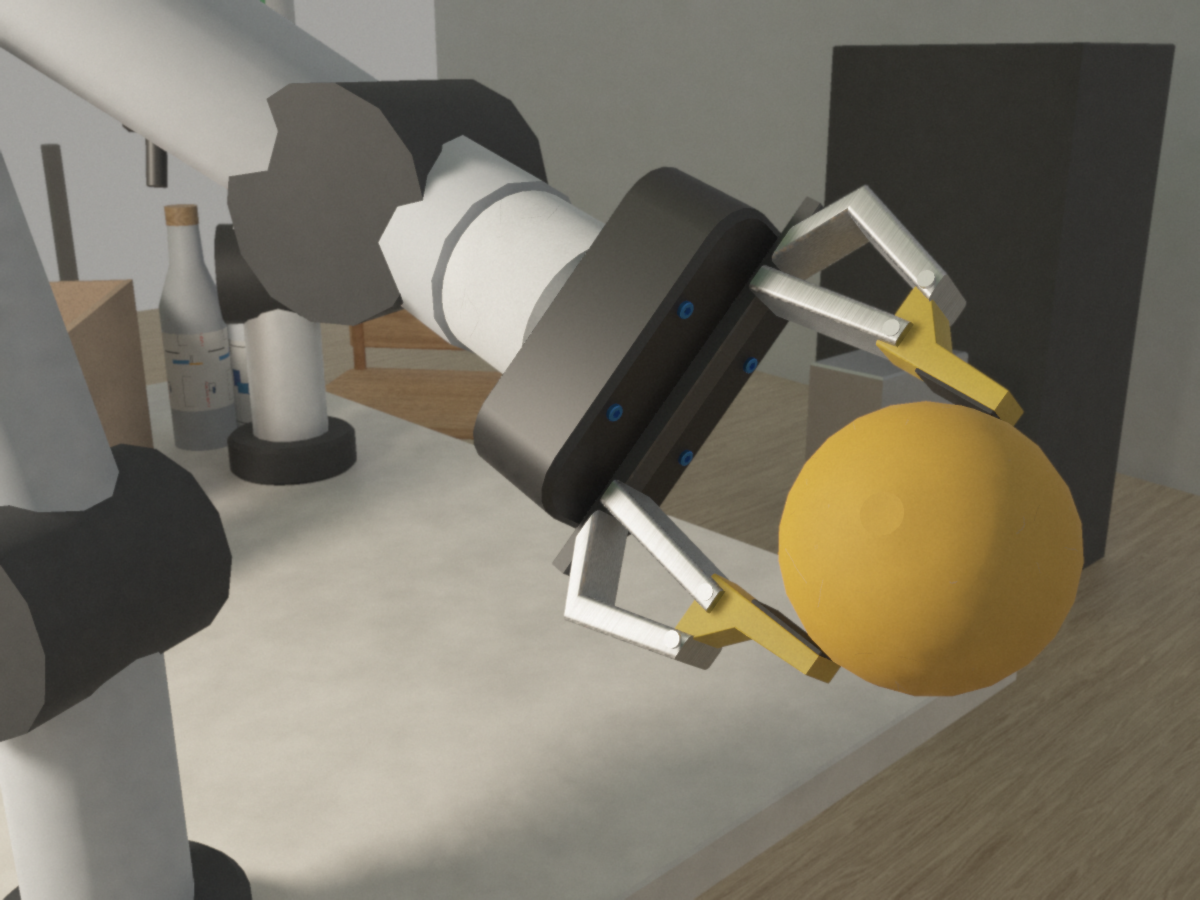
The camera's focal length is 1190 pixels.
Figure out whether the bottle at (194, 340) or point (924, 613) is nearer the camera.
point (924, 613)

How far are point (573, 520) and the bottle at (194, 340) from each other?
34.5 in

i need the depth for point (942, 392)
11.9 in

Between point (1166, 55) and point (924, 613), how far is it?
101.9 in

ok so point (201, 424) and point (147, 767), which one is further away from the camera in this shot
point (201, 424)

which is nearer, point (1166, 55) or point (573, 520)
point (573, 520)

